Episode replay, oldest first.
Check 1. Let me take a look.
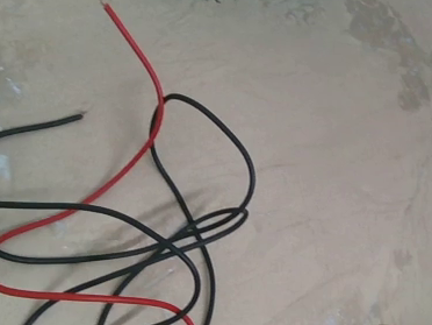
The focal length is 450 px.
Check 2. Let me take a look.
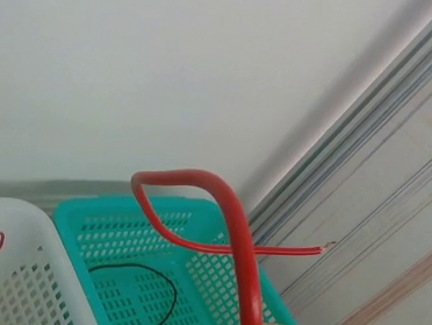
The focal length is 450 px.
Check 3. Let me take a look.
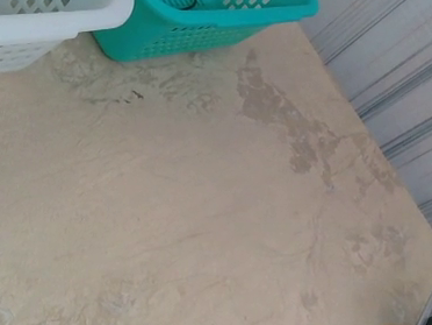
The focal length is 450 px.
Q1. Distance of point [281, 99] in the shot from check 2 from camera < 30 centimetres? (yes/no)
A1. No.

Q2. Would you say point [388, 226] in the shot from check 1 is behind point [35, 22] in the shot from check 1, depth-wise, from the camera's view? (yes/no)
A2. Yes.

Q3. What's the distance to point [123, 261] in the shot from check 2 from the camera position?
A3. About 60.8 centimetres.

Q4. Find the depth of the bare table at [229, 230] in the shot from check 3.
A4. About 41.4 centimetres.

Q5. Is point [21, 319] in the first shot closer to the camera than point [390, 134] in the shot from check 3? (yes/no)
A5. Yes.

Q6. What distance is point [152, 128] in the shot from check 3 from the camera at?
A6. About 41.7 centimetres.

